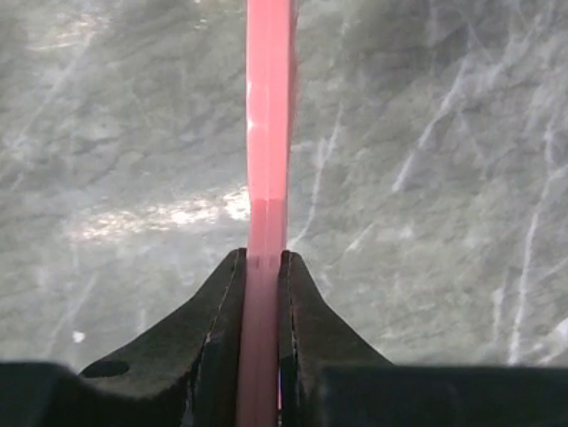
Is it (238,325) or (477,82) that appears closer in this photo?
(238,325)

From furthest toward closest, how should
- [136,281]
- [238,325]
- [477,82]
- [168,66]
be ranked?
1. [136,281]
2. [168,66]
3. [477,82]
4. [238,325]

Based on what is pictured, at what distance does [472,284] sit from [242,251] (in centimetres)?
22.9

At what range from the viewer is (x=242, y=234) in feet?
1.141

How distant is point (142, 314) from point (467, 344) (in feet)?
0.691

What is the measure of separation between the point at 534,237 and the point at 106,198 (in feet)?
0.844

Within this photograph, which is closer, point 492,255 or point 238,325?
point 238,325

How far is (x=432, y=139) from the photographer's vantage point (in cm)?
30.7

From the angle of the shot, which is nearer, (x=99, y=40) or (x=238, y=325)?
(x=238, y=325)

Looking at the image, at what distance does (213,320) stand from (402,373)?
64 millimetres

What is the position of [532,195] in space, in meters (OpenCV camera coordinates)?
(0.136, -0.010, 0.307)

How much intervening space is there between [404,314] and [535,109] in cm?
14.1

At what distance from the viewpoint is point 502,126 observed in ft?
0.976

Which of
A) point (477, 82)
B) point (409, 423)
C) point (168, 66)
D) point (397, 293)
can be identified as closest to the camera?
point (409, 423)

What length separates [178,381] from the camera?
0.062 metres

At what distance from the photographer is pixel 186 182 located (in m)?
0.343

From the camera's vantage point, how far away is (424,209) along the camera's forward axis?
0.321 meters

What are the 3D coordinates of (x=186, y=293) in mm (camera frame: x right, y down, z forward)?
(-63, 52, 370)

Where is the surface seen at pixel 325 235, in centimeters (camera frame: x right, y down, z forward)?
(2.5, 1.3, 33.8)

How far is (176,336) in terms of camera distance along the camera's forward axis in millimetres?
88

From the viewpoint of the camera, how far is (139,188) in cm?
35.0

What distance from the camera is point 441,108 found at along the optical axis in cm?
30.0

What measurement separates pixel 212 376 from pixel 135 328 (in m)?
0.333
